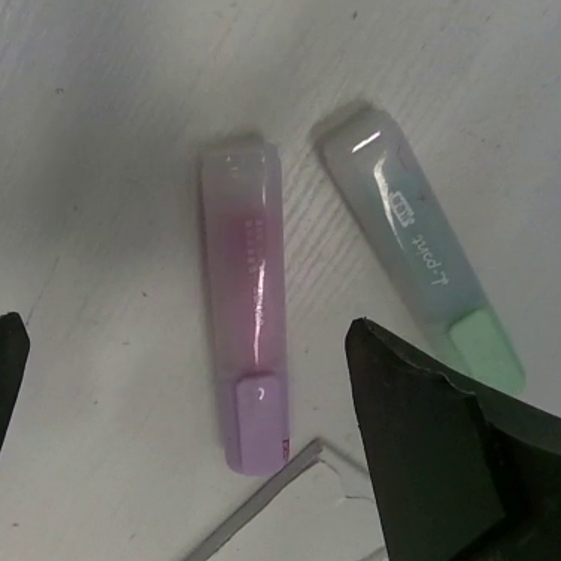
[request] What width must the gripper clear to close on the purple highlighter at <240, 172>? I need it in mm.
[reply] 23mm
